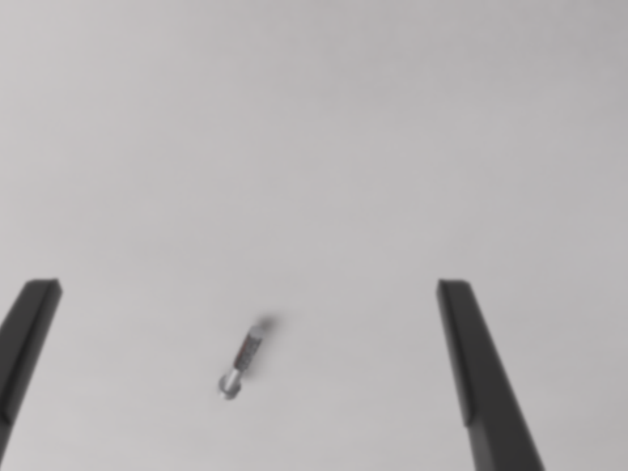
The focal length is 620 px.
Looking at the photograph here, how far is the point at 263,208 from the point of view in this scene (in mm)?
183

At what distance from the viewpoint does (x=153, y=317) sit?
0.220m

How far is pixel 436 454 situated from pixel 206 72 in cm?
21.4

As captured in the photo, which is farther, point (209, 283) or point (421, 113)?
point (209, 283)

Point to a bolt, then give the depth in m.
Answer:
(240, 364), 0.227 m

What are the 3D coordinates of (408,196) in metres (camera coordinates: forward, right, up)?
(0.179, 0.027, 0.011)

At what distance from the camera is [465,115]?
6.27 inches

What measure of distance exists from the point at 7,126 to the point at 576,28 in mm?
143

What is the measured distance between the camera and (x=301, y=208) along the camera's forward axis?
0.182 meters

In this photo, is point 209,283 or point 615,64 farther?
point 209,283

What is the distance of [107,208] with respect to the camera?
183 millimetres

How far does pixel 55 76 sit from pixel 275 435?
18.7 centimetres

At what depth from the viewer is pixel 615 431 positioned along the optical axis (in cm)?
27.1

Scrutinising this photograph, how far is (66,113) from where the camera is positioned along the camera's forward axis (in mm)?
160

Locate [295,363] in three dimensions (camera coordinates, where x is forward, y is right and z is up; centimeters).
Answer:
(23.9, -0.7, -4.9)

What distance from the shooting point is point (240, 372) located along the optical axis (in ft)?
0.756

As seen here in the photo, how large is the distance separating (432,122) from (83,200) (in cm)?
10.2
